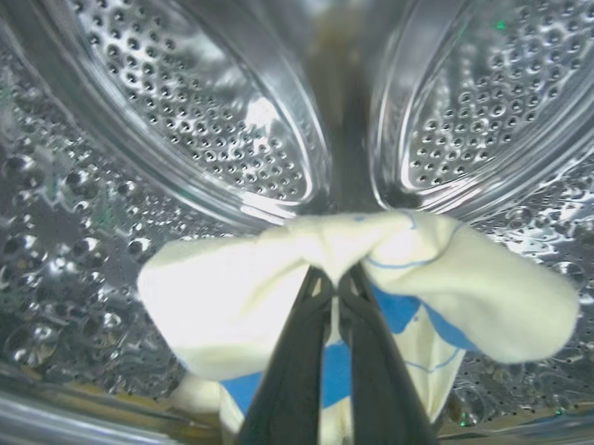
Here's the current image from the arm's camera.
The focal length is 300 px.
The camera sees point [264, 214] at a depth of 36 centimetres.
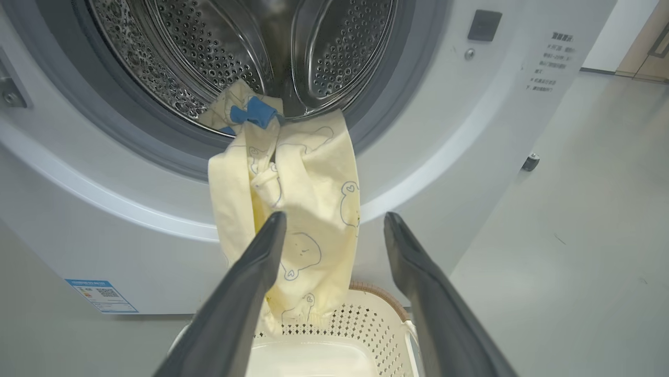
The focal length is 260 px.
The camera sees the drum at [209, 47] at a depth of 51 centimetres.
